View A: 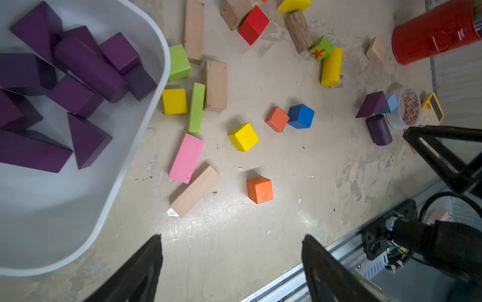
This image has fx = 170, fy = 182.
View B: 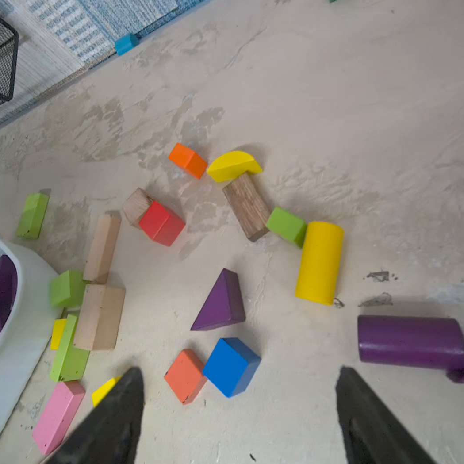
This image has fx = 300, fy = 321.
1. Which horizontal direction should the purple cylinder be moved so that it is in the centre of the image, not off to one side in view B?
Left
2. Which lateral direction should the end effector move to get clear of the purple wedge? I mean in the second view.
Right
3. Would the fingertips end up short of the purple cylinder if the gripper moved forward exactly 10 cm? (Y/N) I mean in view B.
N
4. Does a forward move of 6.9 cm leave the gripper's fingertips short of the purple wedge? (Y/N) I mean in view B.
Y
